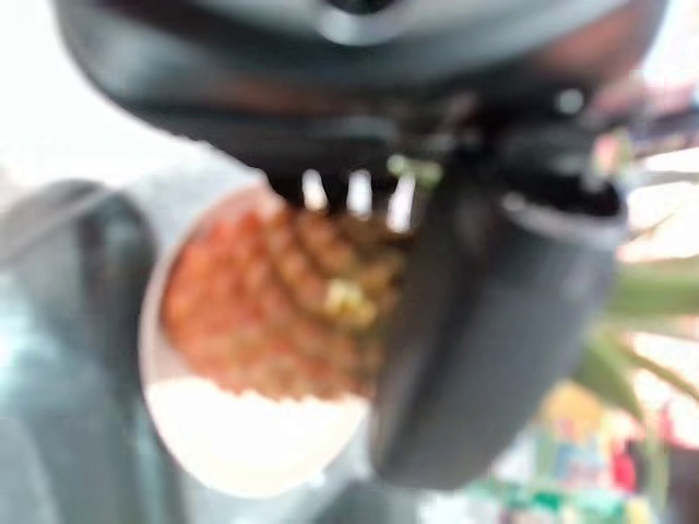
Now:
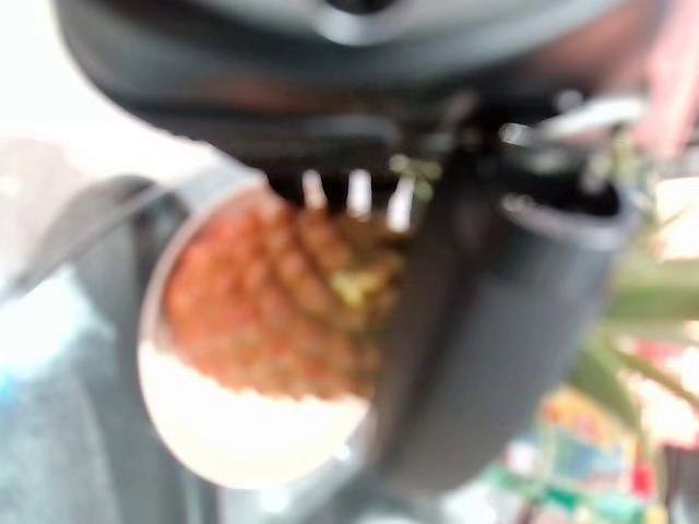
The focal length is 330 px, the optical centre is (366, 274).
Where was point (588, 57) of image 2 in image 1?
on the gripper
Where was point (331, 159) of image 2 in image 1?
on the gripper
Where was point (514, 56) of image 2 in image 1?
on the gripper
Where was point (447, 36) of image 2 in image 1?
on the gripper
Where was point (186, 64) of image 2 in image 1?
on the gripper
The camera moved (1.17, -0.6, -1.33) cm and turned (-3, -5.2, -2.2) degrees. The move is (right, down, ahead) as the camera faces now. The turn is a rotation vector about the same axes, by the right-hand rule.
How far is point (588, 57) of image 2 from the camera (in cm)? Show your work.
Same point in image 1: it moves with the camera, so can't triangulate
Depth ≈ 4.3 cm
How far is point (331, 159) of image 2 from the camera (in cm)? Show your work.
Same point in image 1: it moves with the camera, so can't triangulate
Depth ≈ 7.3 cm
